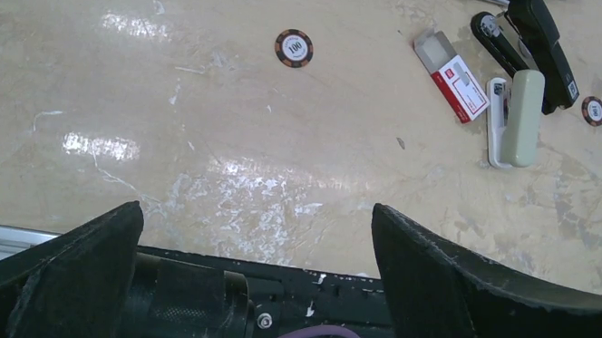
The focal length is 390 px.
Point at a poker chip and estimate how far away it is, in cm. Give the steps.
Position in the image: (295, 49)
Edge pixels: (280, 34), (308, 63)
Size in pixels = √((308 - 280)² + (63 - 34)²) = 40 px
Real size ≈ 4.0 cm
Distance from the camera = focal length × real size / size in pixels = 390 × 4.0 / 40 = 39.0 cm
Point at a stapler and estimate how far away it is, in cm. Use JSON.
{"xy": [505, 33], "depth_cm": 47.3}
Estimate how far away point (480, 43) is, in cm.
46.4
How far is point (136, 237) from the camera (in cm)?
14.0
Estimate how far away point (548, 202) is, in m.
0.460
